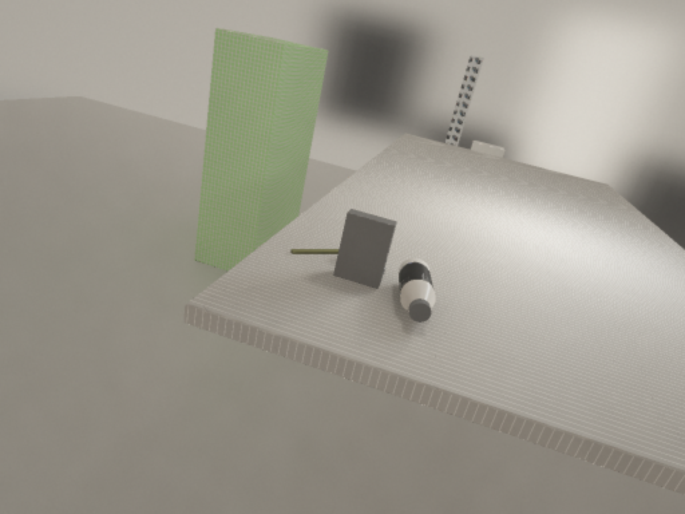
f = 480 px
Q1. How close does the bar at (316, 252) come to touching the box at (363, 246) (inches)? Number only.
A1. 2

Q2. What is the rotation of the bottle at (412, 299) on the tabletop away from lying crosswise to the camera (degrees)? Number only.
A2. 86

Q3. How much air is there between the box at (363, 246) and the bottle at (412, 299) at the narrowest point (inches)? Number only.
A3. 1

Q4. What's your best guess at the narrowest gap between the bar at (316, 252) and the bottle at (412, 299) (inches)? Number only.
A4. 4

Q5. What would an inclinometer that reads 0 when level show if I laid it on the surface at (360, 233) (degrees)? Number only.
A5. 90

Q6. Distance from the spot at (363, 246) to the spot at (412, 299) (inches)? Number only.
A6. 5

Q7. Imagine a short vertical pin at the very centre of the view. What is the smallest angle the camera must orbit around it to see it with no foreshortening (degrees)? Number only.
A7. 23

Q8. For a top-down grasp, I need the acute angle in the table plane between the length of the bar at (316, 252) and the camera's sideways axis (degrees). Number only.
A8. 27

